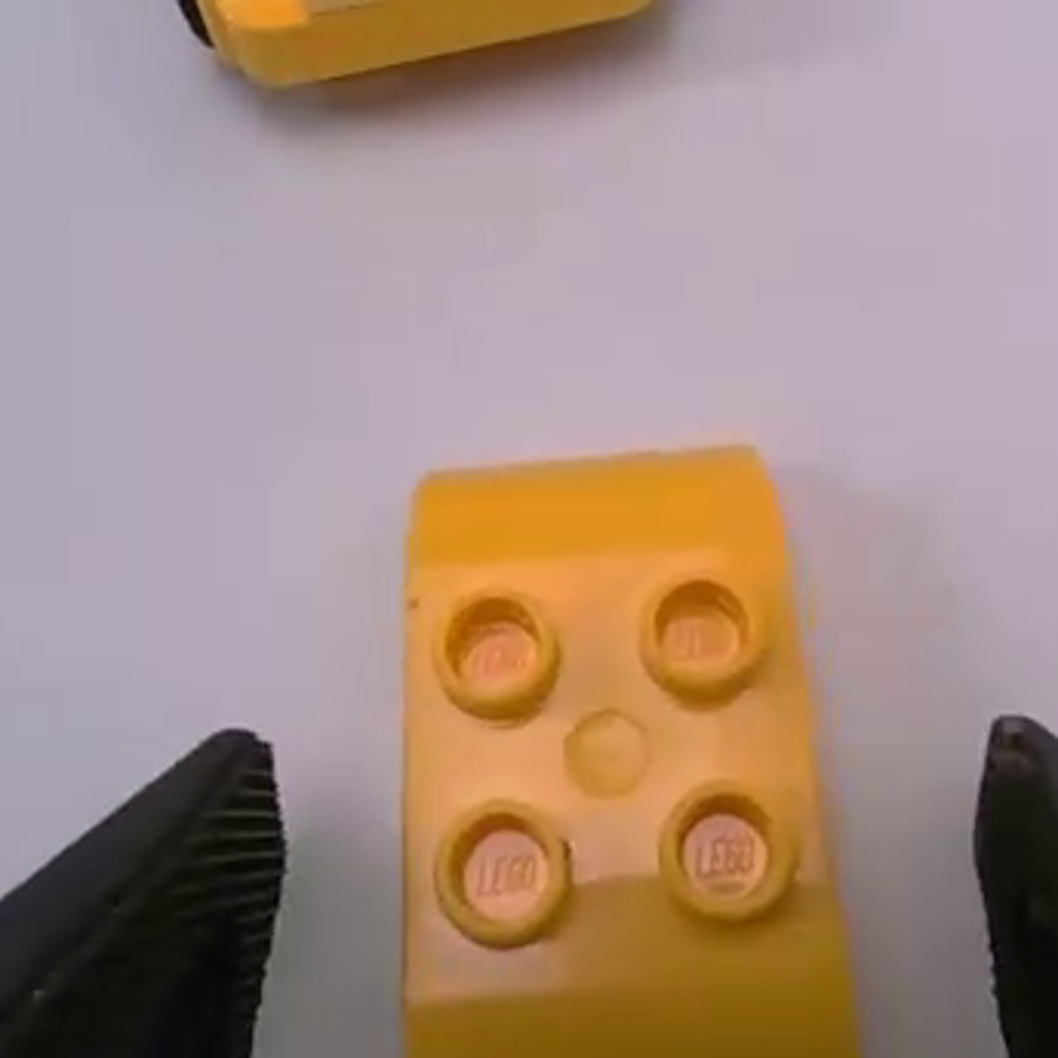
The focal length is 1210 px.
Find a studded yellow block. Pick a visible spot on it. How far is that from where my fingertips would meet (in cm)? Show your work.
Where the fingertips would meet: pixel (624, 794), depth ≈ 9.5 cm
Studded yellow block: pixel (622, 893), depth ≈ 8.4 cm
Ahead = object depth - fingertip depth = 8.4 - 9.5 = -1.1 cm
Right of the fingertips ≈ 0.0 cm
Down from the fingertips ≈ 0.3 cm
Total distance = sqrt(ahead^2 + right^2 + down^2) = sqrt((-1.1)^2 + 0.0^2 + 0.3^2) = 1.1 cm
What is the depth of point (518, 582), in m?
0.095
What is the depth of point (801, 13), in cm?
15.7
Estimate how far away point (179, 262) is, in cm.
14.0
